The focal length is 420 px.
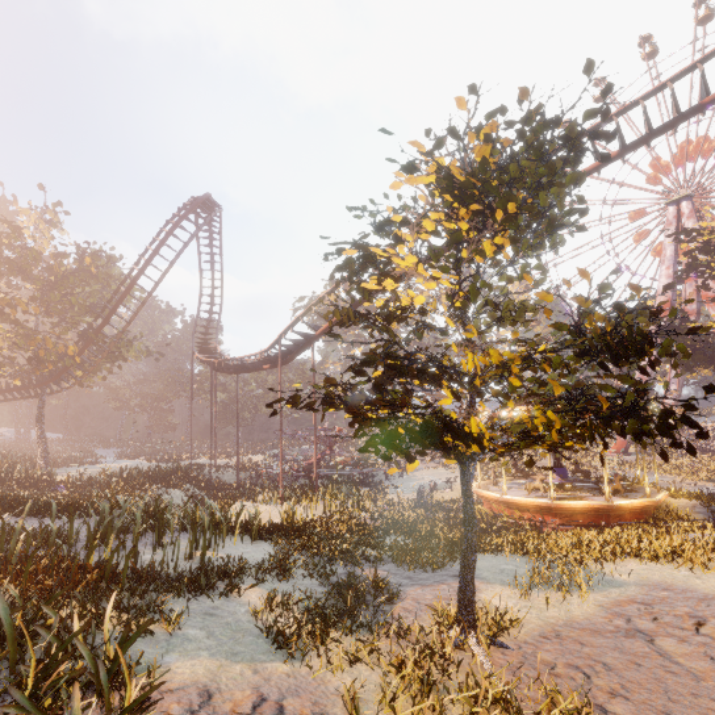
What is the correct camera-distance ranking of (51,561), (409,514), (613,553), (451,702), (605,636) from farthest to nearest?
(409,514)
(613,553)
(51,561)
(605,636)
(451,702)

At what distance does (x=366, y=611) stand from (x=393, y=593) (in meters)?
0.88

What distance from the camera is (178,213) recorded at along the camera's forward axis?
31.0 metres

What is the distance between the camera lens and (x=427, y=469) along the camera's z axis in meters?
38.1

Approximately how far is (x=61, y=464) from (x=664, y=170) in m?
75.0

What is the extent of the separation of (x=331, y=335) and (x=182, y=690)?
4067 millimetres

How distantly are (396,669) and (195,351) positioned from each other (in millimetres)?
34012

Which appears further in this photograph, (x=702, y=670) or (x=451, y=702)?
(x=702, y=670)

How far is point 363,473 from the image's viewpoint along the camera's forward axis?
35.8 meters

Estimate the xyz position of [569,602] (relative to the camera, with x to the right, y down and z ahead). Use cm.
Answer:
(392, 456, 781)

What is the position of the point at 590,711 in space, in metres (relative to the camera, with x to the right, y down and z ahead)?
(2.62, 4.00, 4.72)

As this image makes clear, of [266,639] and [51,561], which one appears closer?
[266,639]

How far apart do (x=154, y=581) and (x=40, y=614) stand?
80.7 inches

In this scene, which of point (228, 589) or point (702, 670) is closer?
point (702, 670)

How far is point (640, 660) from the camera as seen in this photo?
19.5 feet

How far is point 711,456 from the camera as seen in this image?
3969 cm

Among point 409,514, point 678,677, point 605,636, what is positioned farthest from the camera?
point 409,514

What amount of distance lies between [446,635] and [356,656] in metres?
1.36

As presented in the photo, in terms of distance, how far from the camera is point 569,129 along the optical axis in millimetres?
5586

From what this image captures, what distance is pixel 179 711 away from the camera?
388cm

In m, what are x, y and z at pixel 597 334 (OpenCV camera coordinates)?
(2.57, -0.24, 4.64)

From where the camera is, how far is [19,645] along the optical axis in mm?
4636

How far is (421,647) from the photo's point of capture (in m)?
5.71
